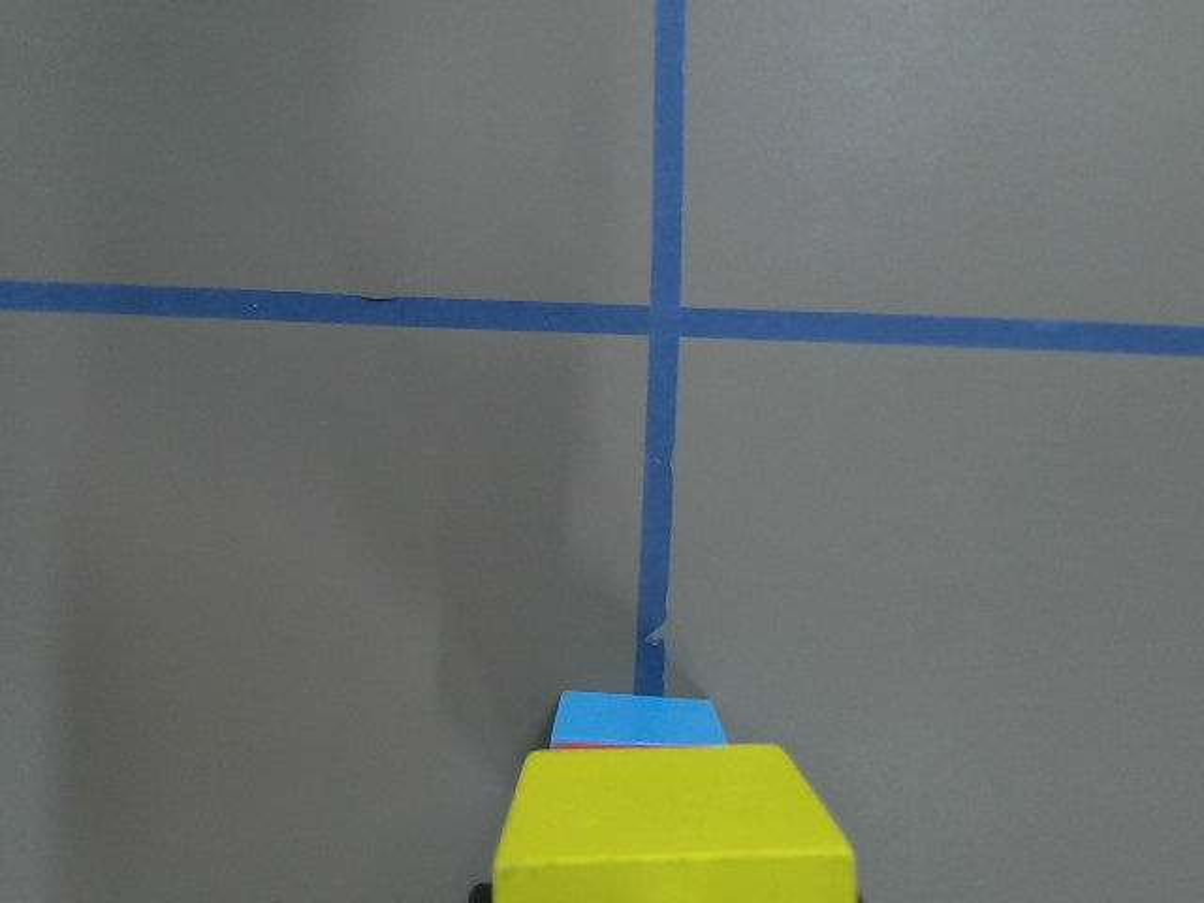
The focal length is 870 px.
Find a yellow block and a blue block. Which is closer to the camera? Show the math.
Yellow block: pixel (676, 824), depth ≈ 14.8 cm
Blue block: pixel (640, 715), depth ≈ 26.8 cm
Comparison: 14.8 < 26.8
Answer: yellow block
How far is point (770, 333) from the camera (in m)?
0.289
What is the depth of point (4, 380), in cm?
29.1
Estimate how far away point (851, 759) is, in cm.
28.8
